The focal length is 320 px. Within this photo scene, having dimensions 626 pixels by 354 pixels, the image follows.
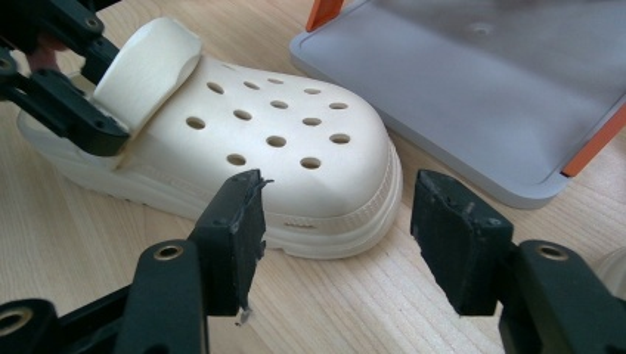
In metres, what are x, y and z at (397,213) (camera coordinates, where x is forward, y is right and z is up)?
(0.200, 0.053, -0.023)

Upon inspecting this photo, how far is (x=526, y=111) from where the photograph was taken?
0.721ft

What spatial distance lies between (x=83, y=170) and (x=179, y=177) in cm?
9.1

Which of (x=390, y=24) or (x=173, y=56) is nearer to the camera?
(x=173, y=56)

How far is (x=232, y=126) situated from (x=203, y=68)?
41 mm

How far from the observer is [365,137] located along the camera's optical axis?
15.6 cm

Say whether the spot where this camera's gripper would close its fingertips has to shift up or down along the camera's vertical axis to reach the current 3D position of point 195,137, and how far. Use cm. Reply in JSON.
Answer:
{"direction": "up", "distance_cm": 2.5}

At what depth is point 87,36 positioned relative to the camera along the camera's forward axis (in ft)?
0.500

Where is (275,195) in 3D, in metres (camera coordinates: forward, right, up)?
(0.147, -0.017, -0.009)

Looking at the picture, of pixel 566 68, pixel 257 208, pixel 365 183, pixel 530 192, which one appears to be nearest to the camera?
pixel 257 208

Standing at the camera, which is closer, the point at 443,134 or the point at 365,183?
the point at 365,183

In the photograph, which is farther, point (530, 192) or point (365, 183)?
point (530, 192)

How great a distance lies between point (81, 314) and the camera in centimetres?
6.1

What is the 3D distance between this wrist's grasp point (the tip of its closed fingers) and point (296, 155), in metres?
0.044

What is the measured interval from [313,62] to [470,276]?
24.0 centimetres

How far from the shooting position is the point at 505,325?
69mm

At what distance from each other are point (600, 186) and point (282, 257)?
0.196 metres

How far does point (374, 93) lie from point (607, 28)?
0.199 meters

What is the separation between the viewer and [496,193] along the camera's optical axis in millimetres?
193

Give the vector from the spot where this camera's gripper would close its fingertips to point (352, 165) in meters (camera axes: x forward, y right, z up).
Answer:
(0.036, 0.010, 0.012)

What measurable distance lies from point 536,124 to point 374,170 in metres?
0.138

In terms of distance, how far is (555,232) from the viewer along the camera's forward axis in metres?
0.181

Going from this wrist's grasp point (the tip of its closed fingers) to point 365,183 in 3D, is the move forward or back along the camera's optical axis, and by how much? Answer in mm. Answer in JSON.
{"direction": "forward", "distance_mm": 38}

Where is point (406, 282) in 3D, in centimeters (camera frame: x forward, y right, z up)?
(17.6, 5.2, -5.8)

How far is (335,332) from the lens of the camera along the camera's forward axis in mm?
166

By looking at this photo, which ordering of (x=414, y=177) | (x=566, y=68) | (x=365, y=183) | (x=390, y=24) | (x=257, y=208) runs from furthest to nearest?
(x=390, y=24) → (x=566, y=68) → (x=414, y=177) → (x=365, y=183) → (x=257, y=208)

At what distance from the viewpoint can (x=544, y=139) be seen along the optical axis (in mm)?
205
